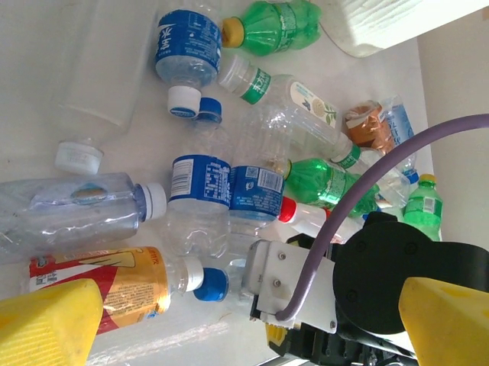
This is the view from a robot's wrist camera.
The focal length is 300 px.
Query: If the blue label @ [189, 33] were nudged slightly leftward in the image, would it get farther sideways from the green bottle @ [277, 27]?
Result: yes
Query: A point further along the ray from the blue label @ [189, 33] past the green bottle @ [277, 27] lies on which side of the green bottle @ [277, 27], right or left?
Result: right
